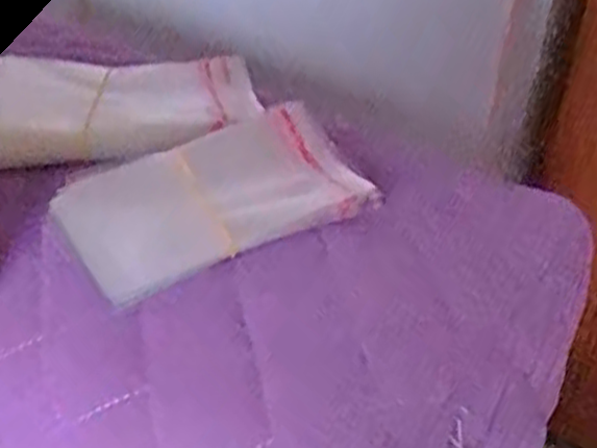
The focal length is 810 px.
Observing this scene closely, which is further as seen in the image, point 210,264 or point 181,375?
point 210,264

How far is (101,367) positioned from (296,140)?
0.121m

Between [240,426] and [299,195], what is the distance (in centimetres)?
10.1

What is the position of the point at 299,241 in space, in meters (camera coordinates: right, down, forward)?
(0.000, 0.006, 0.282)

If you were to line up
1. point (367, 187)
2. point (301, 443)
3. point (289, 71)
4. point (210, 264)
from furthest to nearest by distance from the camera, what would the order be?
point (289, 71) → point (367, 187) → point (210, 264) → point (301, 443)

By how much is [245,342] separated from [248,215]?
0.056m

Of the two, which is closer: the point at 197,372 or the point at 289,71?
the point at 197,372

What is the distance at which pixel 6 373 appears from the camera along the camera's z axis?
10.34 inches

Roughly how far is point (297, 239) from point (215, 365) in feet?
0.192

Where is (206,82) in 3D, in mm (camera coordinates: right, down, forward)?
(-40, -62, 357)

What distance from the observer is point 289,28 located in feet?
1.815

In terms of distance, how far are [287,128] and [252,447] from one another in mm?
142

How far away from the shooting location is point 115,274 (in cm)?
26.7

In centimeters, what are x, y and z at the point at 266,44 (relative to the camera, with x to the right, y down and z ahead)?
(-2.3, -12.7, 57.3)

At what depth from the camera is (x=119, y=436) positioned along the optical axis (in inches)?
9.36

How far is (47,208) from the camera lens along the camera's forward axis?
29.9cm

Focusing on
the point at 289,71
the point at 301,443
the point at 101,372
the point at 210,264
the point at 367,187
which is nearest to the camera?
the point at 301,443

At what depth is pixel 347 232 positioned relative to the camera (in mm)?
285

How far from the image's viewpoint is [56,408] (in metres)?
0.251

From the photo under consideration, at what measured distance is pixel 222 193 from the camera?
0.299 m

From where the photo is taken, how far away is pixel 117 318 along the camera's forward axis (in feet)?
0.843

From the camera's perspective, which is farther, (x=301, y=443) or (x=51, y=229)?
(x=51, y=229)
